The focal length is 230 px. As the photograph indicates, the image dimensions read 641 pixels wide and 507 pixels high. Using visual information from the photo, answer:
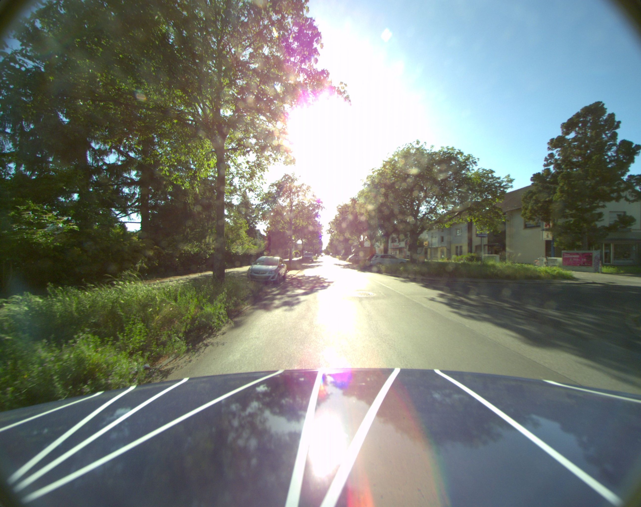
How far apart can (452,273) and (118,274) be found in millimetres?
18000

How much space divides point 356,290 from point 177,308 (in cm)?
709

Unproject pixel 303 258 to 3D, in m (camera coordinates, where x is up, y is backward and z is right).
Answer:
(-0.51, -43.17, -3.44)

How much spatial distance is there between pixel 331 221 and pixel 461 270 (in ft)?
105

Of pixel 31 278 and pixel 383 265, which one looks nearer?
pixel 31 278

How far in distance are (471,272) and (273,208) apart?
17683 millimetres

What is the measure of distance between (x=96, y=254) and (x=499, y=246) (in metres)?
36.3

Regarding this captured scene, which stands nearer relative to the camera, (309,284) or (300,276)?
(309,284)

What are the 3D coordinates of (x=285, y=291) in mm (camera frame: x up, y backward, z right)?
(-1663, -10649, -1728)

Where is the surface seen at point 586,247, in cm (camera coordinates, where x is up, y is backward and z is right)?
(69, -1852, 2176)

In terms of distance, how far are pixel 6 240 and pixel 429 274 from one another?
18.2m

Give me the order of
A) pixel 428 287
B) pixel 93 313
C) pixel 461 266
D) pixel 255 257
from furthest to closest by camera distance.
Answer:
pixel 255 257 → pixel 461 266 → pixel 428 287 → pixel 93 313

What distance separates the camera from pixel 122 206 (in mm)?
16032

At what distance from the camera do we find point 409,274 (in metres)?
16.5

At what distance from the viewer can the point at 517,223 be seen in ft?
85.8

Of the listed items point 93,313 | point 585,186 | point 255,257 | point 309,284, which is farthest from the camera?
point 255,257

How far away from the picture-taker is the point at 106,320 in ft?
12.3

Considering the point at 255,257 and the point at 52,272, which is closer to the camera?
the point at 52,272

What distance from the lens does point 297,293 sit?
973 cm

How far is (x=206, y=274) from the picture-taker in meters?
16.3

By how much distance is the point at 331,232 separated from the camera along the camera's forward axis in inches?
1756

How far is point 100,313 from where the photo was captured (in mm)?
3681

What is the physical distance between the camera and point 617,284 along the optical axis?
12.4m
